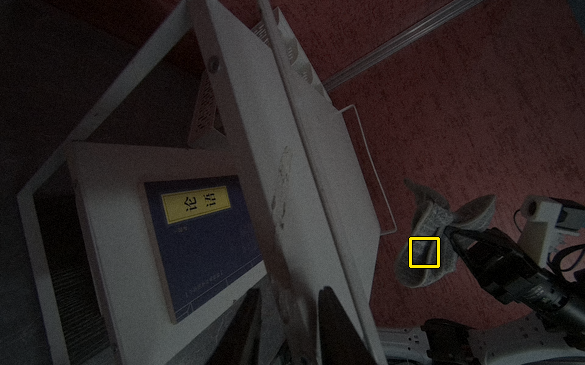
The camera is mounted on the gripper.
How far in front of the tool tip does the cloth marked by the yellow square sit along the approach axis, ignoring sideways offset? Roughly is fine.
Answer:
17 centimeters
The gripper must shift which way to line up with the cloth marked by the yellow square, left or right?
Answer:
Right
